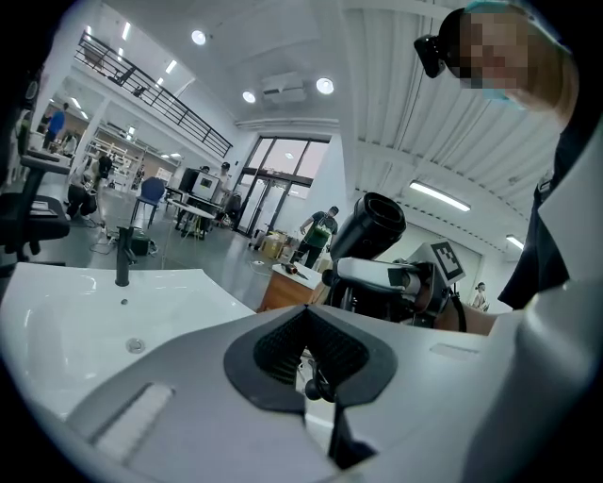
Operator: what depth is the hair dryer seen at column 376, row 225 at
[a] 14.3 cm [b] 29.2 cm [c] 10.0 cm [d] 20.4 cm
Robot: a
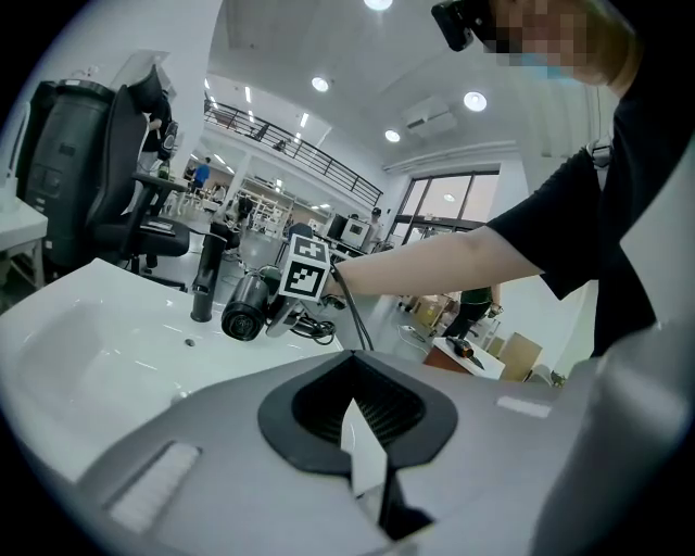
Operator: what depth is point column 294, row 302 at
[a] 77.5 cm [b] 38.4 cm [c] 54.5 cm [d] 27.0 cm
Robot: d
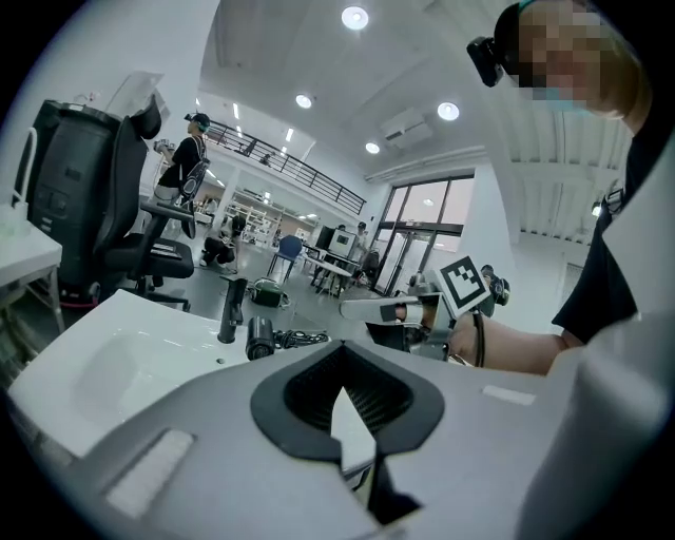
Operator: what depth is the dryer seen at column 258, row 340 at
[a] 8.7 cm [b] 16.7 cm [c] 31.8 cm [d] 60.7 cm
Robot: c
